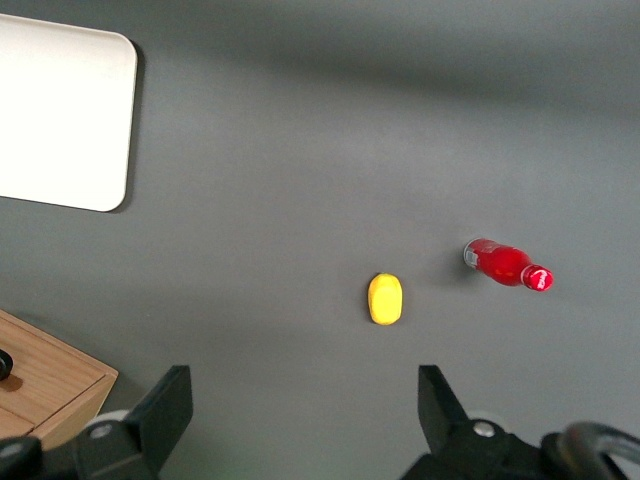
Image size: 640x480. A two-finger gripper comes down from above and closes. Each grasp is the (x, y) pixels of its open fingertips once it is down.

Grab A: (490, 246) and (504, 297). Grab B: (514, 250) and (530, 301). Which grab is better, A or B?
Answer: B

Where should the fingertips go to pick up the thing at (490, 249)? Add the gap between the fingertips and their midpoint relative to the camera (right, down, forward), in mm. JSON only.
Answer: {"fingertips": [[523, 293], [530, 253]], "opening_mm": 49, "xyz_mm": [241, 40, 456]}

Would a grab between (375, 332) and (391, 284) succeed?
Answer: No

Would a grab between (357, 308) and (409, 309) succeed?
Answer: Yes

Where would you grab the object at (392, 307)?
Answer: [[360, 297], [405, 295]]

